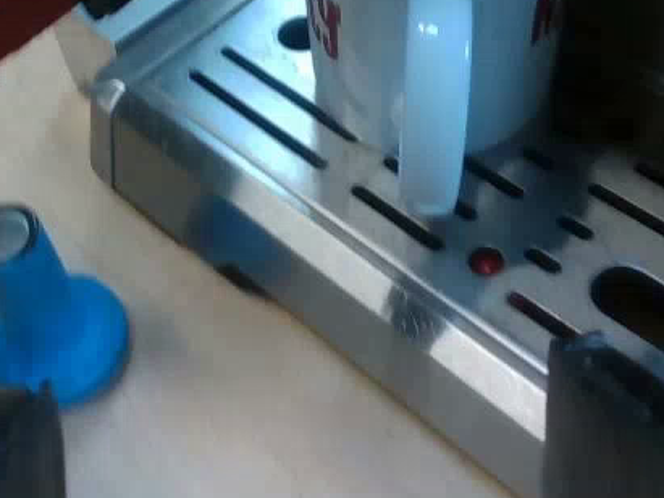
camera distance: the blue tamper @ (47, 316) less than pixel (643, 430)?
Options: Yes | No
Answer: No
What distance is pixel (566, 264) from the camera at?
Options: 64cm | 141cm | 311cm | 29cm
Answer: 29cm
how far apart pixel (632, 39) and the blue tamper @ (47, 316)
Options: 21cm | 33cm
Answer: 21cm
